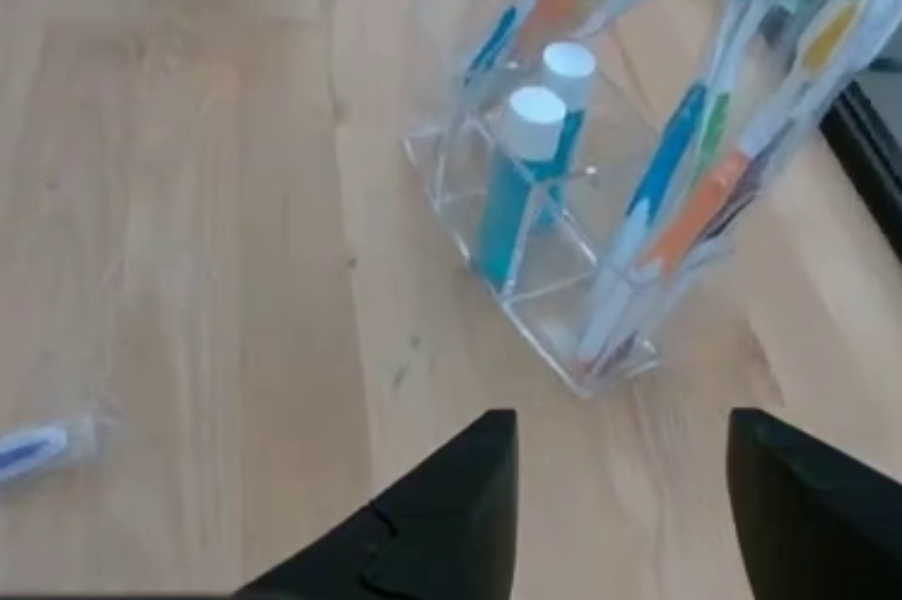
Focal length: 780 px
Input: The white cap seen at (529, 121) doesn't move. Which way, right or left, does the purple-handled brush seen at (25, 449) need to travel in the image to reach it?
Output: Right
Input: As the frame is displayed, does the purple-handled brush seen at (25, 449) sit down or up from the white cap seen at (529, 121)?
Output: Down
